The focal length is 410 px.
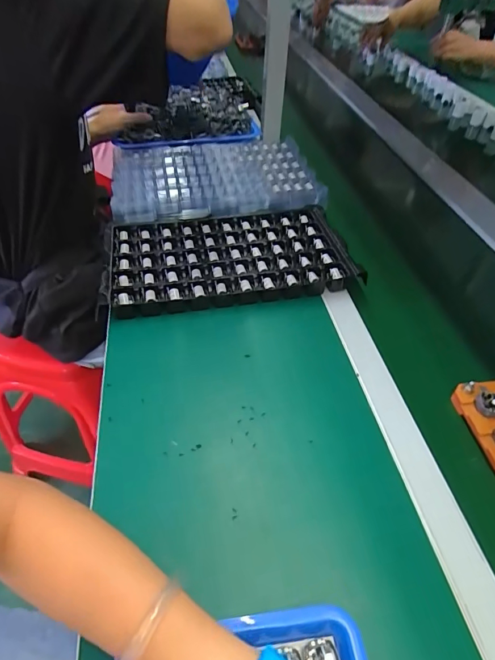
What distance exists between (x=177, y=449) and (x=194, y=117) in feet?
2.476

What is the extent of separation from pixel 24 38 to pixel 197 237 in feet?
1.020

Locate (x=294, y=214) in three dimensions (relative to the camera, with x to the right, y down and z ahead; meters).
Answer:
(0.079, -0.192, 0.689)

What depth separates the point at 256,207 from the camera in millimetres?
704

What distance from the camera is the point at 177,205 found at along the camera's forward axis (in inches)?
26.49

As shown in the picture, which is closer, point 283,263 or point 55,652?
point 55,652

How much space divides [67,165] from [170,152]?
0.683 feet

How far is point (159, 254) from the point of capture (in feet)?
2.001

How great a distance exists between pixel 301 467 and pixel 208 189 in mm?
509

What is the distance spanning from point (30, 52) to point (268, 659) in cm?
63.0

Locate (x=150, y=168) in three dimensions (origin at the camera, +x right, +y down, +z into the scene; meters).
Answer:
(-0.169, -0.282, 0.722)

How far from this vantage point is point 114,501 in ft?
1.249

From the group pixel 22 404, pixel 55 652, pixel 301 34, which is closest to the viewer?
pixel 55 652

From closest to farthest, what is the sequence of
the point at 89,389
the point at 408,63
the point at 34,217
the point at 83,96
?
the point at 83,96, the point at 34,217, the point at 89,389, the point at 408,63

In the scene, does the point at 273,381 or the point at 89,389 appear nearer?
the point at 273,381

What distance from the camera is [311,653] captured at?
0.984 feet

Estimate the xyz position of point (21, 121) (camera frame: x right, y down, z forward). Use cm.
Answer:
(-33.9, -31.3, 62.2)

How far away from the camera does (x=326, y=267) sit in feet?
1.945

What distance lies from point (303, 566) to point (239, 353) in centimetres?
23.8

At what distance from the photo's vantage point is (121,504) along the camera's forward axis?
1.244ft

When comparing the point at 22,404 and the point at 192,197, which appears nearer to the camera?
the point at 192,197

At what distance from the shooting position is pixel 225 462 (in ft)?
1.357

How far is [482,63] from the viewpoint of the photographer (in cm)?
135.6
